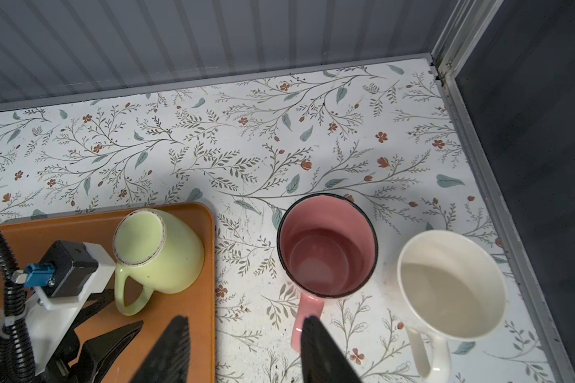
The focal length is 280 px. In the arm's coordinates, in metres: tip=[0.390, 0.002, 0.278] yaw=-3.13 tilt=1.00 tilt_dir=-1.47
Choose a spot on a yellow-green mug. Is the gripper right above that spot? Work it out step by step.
Yellow-green mug: at (158, 248)
Where the gripper would land: (281, 344)
Error right in the picture ≈ -0.114 m
Error up in the picture ≈ 0.075 m
Picture right, in the arm's axes = (cos(yaw), sin(yaw)) = (cos(-3.13), sin(-3.13)) = (-1.000, -0.012)
Picture up, in the arm's axes = (-sin(yaw), cos(yaw)) = (0.012, -1.000)
Move = error right × picture right + error up × picture up = -0.114 × (-1.000, -0.012) + 0.075 × (0.012, -1.000) = (0.115, -0.074) m
Goal = tip + move = (0.390, 0.002) + (0.115, -0.074) = (0.505, -0.072) m
Distance to move = √(0.115² + (-0.074)²) = 0.137 m
Lined up (within 0.02 m)? 0.137 ≥ 0.02, so no
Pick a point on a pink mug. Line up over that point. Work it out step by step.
Pink mug: at (325, 235)
Where the gripper would land: (281, 344)
Error right in the picture ≈ 0.060 m
Error up in the picture ≈ 0.110 m
Picture right, in the arm's axes = (cos(yaw), sin(yaw)) = (cos(-3.13), sin(-3.13)) = (-1.000, -0.012)
Picture up, in the arm's axes = (-sin(yaw), cos(yaw)) = (0.012, -1.000)
Move = error right × picture right + error up × picture up = 0.060 × (-1.000, -0.012) + 0.110 × (0.012, -1.000) = (-0.059, -0.111) m
Goal = tip + move = (0.390, 0.002) + (-0.059, -0.111) = (0.331, -0.109) m
Distance to move = √((-0.059)² + (-0.111)²) = 0.126 m
Lined up to begin with (within 0.02 m)? 0.126 ≥ 0.02, so no
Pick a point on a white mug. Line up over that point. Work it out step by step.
White mug: at (428, 304)
Where the gripper would land: (281, 344)
Error right in the picture ≈ 0.165 m
Error up in the picture ≈ 0.037 m
Picture right, in the arm's axes = (cos(yaw), sin(yaw)) = (cos(-3.13), sin(-3.13)) = (-1.000, -0.012)
Picture up, in the arm's axes = (-sin(yaw), cos(yaw)) = (0.012, -1.000)
Move = error right × picture right + error up × picture up = 0.165 × (-1.000, -0.012) + 0.037 × (0.012, -1.000) = (-0.165, -0.039) m
Goal = tip + move = (0.390, 0.002) + (-0.165, -0.039) = (0.225, -0.037) m
Distance to move = √((-0.165)² + (-0.039)²) = 0.170 m
Lined up to begin with (within 0.02 m)? 0.170 ≥ 0.02, so no
